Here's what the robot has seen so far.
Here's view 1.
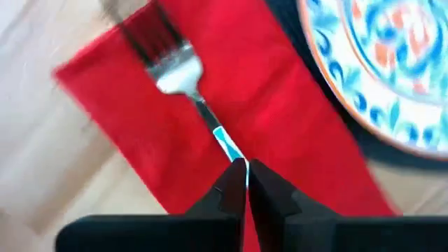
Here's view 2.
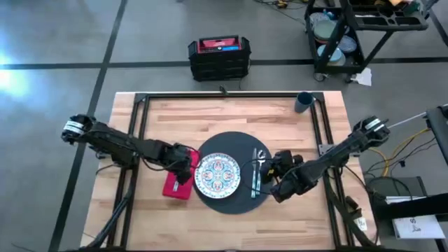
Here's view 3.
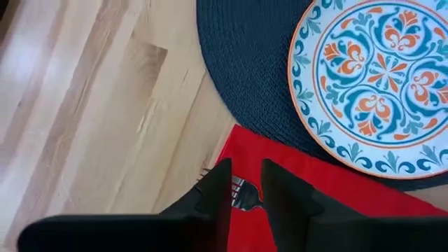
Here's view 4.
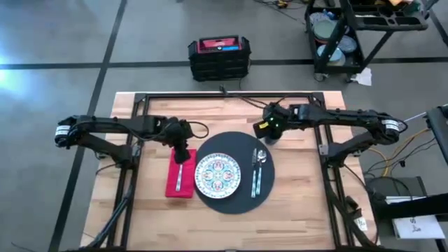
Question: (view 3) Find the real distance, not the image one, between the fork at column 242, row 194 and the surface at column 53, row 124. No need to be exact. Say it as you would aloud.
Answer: Twenty-two centimetres.

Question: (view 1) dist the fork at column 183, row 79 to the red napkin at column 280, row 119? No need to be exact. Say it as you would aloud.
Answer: Six centimetres.

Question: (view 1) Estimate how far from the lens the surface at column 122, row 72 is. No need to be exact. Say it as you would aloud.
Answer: Thirteen centimetres.

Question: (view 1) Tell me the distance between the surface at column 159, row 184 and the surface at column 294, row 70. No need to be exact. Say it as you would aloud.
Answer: Eleven centimetres.

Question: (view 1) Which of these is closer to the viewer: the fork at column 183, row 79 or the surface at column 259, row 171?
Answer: The surface at column 259, row 171.

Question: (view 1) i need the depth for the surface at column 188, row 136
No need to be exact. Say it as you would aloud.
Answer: Fourteen centimetres.

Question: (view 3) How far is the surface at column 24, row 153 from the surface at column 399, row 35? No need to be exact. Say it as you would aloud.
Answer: Forty-two centimetres.

